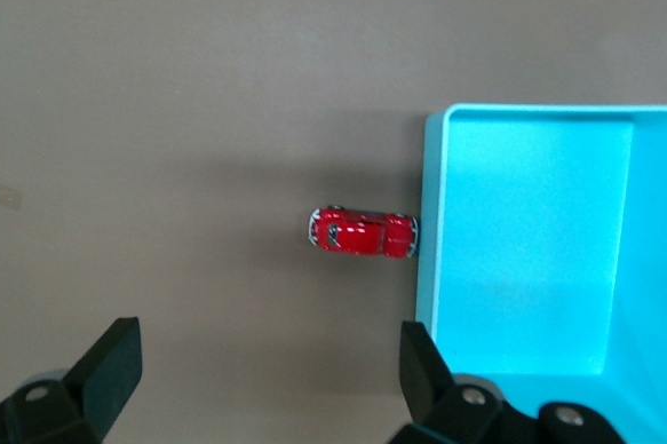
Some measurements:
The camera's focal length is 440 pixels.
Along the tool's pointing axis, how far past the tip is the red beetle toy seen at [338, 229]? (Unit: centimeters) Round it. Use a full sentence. The axial distance from the jaws to the red beetle toy seen at [338, 229] is 29 cm.
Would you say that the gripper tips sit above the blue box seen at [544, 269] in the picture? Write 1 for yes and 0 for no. 0.
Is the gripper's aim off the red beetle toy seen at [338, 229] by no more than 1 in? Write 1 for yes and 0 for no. 0
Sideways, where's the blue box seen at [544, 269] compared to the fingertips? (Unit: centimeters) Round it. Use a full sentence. To line the gripper up with the blue box seen at [544, 269], it needs to move 28 cm right.
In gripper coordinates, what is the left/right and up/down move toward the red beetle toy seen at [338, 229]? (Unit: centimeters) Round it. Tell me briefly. Go 5 cm right and 3 cm down.
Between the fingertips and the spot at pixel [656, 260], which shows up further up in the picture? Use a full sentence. The spot at pixel [656, 260] is further up in the picture.
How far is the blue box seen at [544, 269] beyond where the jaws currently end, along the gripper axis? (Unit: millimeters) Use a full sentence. Along where the gripper points, the separation between its tips and the blue box seen at [544, 269] is 317 mm.
